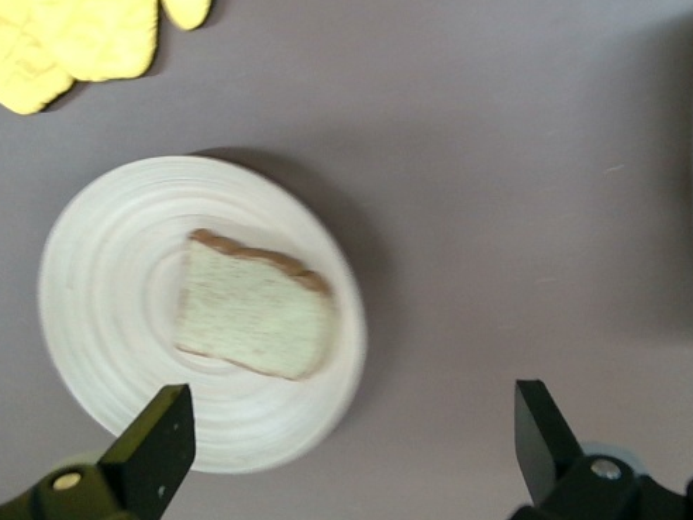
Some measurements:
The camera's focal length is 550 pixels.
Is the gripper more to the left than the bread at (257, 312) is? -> no
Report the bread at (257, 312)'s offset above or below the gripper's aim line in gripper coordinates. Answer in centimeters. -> 8.2 cm down
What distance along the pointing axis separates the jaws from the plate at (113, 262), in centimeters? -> 32.9 cm
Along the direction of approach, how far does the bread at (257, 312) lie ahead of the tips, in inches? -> 12.3 in
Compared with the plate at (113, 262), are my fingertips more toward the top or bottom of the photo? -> bottom
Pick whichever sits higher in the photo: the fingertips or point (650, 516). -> the fingertips
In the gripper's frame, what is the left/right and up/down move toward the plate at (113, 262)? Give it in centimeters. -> 23.9 cm to the left, 4.1 cm down
